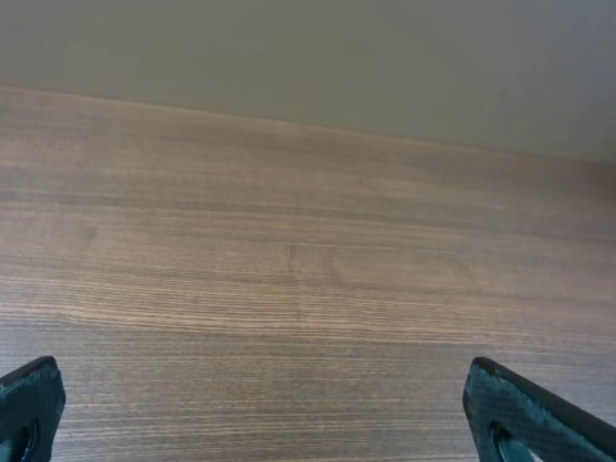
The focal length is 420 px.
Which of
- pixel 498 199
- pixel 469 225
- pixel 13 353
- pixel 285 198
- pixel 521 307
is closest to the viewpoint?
pixel 13 353

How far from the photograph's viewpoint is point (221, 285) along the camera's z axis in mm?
309

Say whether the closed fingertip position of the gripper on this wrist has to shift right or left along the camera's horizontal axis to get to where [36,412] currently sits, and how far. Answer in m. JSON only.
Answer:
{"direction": "left", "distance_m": 0.045}

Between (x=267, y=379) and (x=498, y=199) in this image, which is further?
(x=498, y=199)

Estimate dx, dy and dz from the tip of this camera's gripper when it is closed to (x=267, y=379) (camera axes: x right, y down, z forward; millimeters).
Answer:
(-15, 57, 160)

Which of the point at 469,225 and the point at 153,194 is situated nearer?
the point at 153,194

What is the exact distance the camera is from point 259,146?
50.9 cm

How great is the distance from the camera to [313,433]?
0.772ft

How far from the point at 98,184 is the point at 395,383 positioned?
0.307 m

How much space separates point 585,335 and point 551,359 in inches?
2.23

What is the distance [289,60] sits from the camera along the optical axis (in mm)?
539

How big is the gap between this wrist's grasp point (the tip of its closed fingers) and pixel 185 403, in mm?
160

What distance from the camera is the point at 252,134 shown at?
0.531 metres

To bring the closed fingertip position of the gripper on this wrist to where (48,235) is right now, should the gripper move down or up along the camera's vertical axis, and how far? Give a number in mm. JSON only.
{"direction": "up", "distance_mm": 31}

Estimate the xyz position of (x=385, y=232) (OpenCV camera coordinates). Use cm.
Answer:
(7.5, 0.2, 41.8)

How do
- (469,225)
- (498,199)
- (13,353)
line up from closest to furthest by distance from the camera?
(13,353) → (469,225) → (498,199)

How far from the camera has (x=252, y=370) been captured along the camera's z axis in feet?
0.846

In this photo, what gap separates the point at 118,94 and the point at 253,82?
179 mm

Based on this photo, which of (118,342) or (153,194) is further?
(153,194)

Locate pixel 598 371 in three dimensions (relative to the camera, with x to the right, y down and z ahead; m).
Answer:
(0.218, 0.106, 0.333)

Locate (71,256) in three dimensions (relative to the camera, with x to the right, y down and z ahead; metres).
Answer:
(-0.177, 0.019, 0.295)

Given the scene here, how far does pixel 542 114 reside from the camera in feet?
2.142

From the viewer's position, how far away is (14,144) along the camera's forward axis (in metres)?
0.394

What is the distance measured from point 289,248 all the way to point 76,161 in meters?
0.234

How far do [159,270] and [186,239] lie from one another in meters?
0.044

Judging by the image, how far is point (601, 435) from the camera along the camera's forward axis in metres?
0.065

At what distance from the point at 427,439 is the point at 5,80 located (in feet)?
1.978
